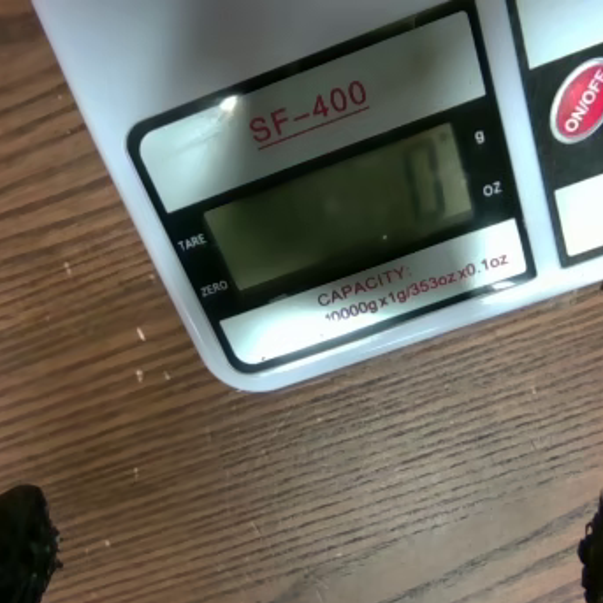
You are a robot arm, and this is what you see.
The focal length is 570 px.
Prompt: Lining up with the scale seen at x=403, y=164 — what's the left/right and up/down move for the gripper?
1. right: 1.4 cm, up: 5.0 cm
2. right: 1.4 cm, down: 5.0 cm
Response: 1.

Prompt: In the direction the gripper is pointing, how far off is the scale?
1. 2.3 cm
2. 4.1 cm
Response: 2.

